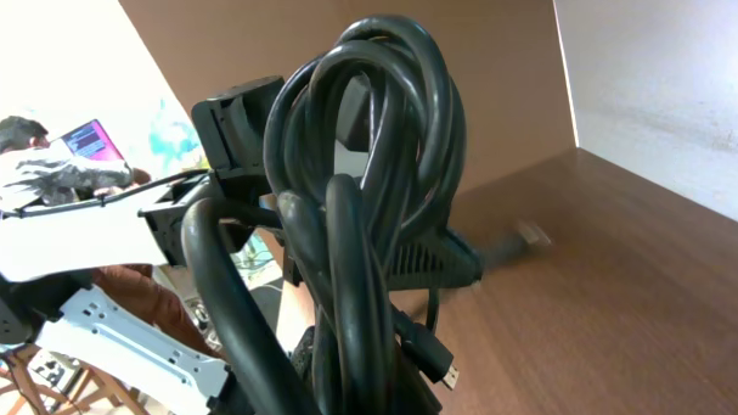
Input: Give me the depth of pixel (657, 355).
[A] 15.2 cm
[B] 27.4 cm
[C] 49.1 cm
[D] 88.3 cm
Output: C
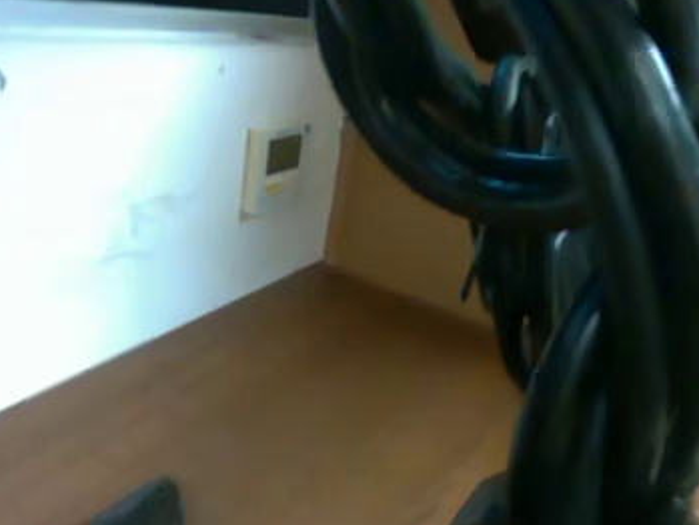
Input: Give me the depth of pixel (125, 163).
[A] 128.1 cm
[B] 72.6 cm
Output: B
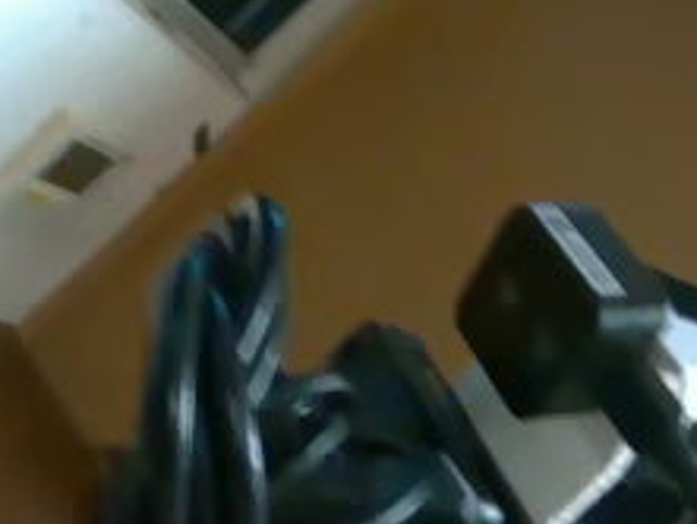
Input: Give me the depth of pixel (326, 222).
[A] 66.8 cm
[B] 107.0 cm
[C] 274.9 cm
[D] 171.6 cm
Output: B
